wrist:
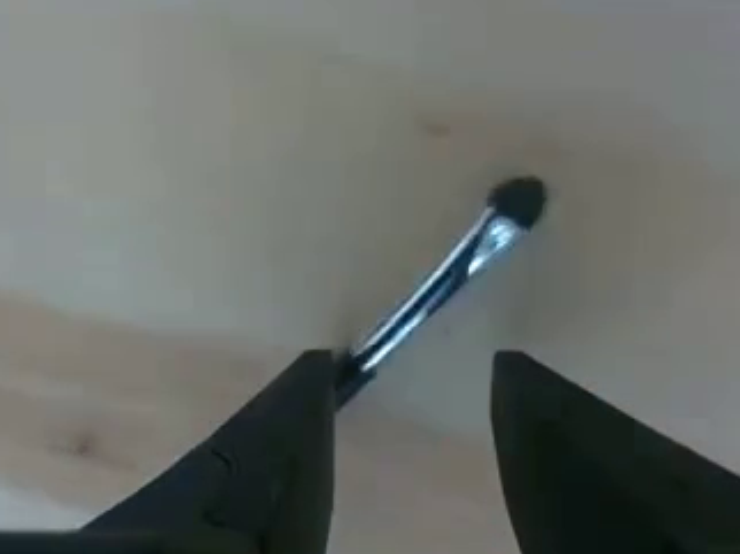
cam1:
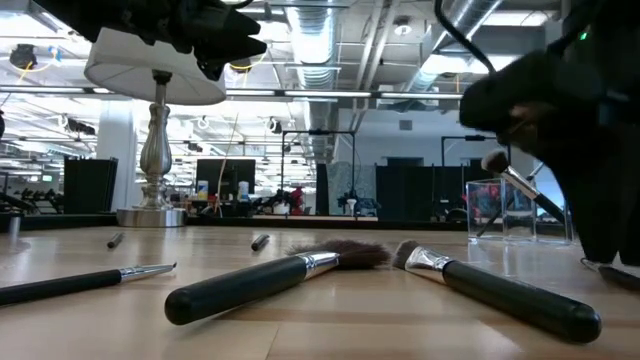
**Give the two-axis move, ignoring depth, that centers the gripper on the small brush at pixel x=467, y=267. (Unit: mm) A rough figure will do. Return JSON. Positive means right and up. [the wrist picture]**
{"right_mm": 7, "up_mm": 15}

